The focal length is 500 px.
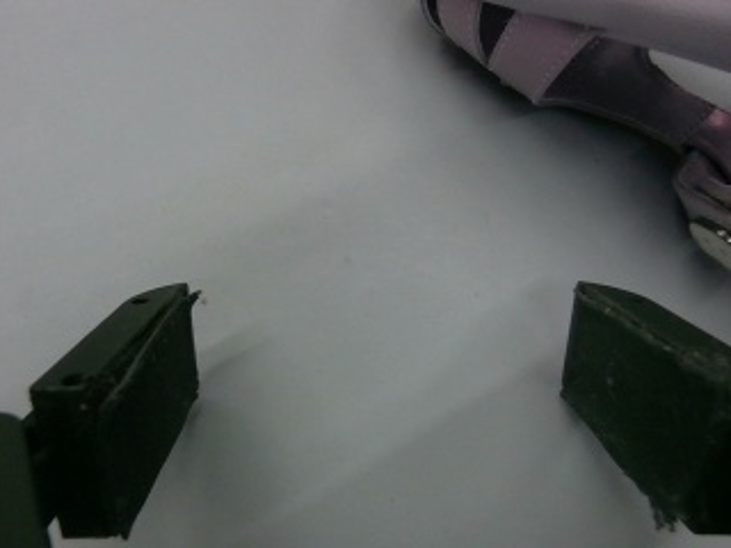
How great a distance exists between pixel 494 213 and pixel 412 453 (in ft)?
0.21

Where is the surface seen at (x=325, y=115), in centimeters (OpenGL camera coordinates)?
(-1.2, 4.6, -14.3)

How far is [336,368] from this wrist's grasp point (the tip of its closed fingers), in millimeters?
18

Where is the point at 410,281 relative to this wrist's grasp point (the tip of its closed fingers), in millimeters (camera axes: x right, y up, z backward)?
(6, 6, -4)

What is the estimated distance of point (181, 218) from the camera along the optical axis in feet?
0.41

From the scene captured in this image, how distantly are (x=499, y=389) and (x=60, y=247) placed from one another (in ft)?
0.36

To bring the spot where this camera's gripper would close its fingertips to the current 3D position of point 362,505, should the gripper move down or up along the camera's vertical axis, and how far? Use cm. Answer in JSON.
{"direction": "down", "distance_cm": 3.7}

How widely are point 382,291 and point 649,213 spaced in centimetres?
7.2

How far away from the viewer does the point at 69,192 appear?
0.13 m

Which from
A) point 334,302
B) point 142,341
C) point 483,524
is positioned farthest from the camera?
point 334,302

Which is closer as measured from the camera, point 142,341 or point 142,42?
point 142,341

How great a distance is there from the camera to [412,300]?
115mm

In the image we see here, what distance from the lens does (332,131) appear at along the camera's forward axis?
14.0cm

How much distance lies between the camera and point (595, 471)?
99 mm

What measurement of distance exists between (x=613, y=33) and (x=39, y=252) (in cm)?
13.6

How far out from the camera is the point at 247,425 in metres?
0.10

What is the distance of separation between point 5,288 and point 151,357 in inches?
2.78

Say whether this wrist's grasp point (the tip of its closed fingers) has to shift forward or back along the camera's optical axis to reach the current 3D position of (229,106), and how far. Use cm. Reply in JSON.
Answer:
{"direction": "forward", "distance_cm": 3.1}

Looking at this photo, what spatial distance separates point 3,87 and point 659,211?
7.54 inches

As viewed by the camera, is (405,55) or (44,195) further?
(405,55)

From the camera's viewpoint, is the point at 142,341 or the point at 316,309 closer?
the point at 142,341

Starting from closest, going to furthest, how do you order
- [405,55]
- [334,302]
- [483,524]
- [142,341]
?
[142,341], [483,524], [334,302], [405,55]

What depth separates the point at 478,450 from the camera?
0.10 m

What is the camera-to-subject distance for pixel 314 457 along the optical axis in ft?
0.32

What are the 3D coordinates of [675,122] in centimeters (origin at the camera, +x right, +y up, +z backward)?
(8.0, 3.9, -13.1)

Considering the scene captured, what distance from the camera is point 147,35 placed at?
0.524 ft

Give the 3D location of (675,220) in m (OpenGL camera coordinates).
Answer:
(0.078, 0.014, -0.128)
